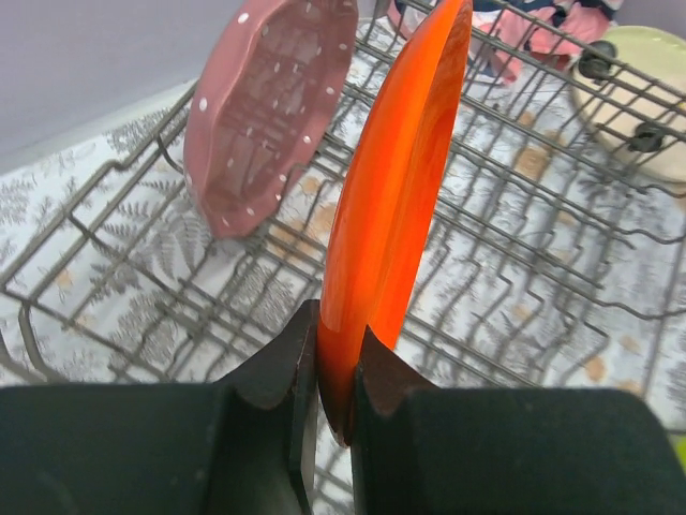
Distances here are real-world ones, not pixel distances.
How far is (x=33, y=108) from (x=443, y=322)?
401 mm

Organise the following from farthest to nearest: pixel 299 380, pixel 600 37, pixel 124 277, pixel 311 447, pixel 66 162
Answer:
pixel 600 37 → pixel 66 162 → pixel 124 277 → pixel 311 447 → pixel 299 380

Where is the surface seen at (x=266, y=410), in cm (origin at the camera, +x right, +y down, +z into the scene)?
(-0.8, 1.8, 5.0)

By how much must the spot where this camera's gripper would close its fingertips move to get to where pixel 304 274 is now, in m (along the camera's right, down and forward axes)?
(-0.024, -0.007, 0.208)

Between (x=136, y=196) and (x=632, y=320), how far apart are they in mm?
471

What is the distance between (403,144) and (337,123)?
1.098ft

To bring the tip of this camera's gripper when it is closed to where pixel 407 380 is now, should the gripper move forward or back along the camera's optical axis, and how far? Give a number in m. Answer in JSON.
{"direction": "back", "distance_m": 0.069}

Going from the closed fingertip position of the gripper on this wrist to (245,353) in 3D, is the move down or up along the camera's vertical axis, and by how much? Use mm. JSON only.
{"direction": "down", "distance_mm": 55}

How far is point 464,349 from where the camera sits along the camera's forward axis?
36.0 centimetres

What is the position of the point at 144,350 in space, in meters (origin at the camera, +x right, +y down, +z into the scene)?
(-0.149, 0.069, 0.326)

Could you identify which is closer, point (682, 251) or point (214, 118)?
point (214, 118)

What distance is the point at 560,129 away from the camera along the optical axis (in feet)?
1.468

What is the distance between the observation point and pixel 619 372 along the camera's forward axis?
375 millimetres

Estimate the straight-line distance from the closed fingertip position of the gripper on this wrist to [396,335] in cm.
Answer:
7.9

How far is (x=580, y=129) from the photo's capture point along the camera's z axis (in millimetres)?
454

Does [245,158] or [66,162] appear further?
[66,162]

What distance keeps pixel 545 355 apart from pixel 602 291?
0.094 metres

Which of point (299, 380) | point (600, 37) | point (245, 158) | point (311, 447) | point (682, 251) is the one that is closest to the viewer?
point (299, 380)

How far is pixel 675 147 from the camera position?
0.459m

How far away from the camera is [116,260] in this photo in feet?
1.140

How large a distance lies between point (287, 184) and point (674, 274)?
393mm

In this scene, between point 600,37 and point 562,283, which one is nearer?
point 562,283

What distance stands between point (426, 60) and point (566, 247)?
14.47 inches

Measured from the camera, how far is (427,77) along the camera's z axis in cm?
10.2

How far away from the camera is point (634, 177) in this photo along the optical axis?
444 mm

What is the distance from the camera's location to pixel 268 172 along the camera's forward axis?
352 millimetres

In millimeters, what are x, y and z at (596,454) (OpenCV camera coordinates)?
(19, 14, 30)
